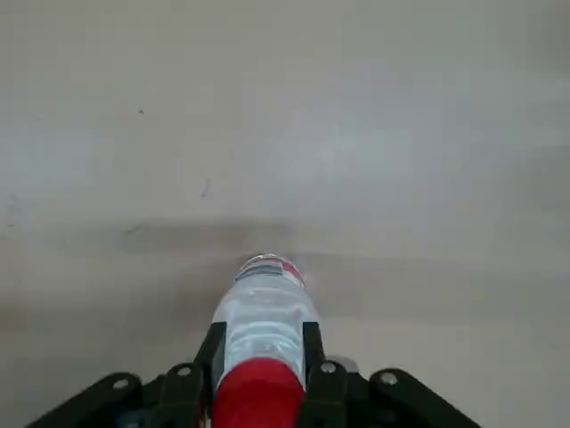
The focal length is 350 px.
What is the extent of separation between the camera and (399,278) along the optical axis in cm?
34.9

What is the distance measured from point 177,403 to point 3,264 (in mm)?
367

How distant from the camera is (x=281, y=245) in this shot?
1.135 feet

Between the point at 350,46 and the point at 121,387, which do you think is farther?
the point at 350,46

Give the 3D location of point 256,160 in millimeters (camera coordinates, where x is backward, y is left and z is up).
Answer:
(-339, 29, 54)

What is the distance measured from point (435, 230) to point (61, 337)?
39.8cm

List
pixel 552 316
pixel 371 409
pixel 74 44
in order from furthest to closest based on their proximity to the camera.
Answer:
1. pixel 552 316
2. pixel 74 44
3. pixel 371 409

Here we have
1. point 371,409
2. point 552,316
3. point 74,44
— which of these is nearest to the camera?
point 371,409

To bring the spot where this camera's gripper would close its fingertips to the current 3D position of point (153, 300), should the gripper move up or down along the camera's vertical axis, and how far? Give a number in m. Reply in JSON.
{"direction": "down", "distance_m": 0.032}

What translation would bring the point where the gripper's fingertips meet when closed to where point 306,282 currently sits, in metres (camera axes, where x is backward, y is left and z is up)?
(-0.193, -0.029, -0.013)

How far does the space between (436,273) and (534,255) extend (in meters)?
0.10

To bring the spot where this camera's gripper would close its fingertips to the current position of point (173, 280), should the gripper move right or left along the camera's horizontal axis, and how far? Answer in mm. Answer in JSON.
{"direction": "left", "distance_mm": 106}

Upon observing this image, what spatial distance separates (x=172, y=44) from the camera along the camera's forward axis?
329mm

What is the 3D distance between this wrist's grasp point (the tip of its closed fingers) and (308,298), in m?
0.04

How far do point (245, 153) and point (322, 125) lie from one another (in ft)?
0.26

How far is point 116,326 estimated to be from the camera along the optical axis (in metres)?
0.35

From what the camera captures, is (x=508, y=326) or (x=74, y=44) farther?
(x=508, y=326)

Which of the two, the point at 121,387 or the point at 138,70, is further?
the point at 138,70

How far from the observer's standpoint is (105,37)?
329 mm

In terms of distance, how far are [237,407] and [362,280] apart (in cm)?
26.2

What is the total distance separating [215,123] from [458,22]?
0.828 feet

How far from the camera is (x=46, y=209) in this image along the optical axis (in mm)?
343

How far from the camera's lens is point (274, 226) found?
1.130 feet

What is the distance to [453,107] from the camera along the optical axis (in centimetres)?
33.5

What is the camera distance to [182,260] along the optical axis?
13.67 inches

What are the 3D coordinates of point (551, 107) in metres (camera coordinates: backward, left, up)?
(-0.335, -0.260, 0.106)

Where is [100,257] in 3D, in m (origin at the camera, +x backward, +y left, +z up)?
(-0.347, 0.188, -0.042)
